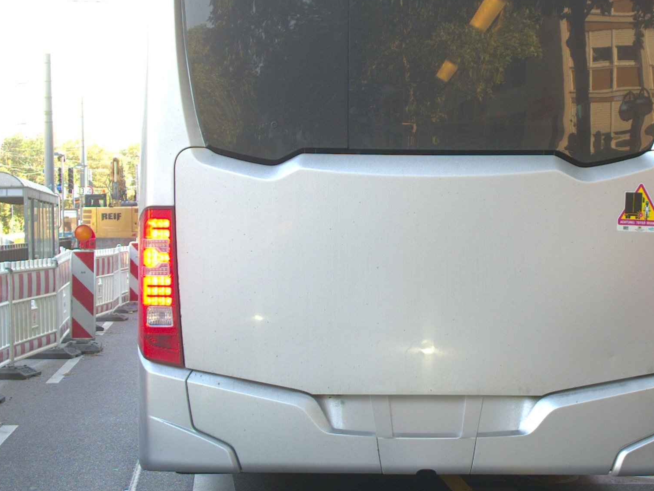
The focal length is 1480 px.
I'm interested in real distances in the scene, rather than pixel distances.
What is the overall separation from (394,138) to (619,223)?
1.02 m

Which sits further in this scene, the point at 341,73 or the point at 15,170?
the point at 15,170

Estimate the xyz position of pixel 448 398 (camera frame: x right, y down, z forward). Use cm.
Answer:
(52, 64, 630)

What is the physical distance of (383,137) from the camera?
6286mm

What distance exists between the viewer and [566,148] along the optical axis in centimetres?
629

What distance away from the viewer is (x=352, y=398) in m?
6.29

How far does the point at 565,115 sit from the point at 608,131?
194 mm

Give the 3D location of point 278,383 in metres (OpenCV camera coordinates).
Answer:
(-0.20, 0.58, 6.31)

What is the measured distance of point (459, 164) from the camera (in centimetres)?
629

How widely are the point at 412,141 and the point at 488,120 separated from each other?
1.09 feet

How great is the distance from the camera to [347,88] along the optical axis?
248 inches

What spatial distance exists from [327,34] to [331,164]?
21.5 inches

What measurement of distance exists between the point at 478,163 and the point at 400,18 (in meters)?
0.69

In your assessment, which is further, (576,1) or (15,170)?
(15,170)

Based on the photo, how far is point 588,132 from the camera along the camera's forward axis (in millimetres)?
6257

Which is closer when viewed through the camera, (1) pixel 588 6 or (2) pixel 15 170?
(1) pixel 588 6

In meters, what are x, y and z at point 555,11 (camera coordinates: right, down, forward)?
(0.96, -0.98, 6.24)

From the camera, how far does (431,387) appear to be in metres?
6.26

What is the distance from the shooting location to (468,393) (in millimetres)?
6295

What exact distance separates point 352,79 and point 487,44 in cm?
59

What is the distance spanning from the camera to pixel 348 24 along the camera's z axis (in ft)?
20.6
